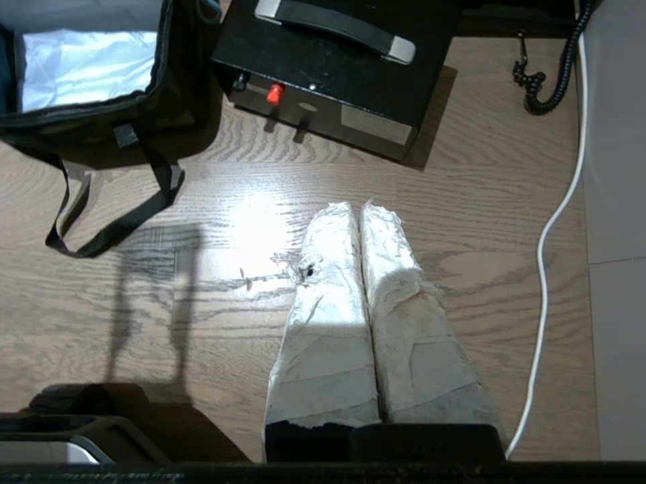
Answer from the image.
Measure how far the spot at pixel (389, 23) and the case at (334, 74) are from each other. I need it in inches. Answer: I'd say 3.6 inches.
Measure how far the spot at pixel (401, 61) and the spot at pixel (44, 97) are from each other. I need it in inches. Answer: I'd say 21.7 inches.
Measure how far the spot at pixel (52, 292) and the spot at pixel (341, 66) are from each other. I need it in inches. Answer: I'd say 20.8 inches.
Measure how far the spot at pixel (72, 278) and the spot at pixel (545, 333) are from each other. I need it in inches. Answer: I'd say 27.4 inches.
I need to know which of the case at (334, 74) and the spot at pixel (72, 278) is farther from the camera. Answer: That's the spot at pixel (72, 278).
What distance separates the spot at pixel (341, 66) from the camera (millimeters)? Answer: 517 millimeters or so.
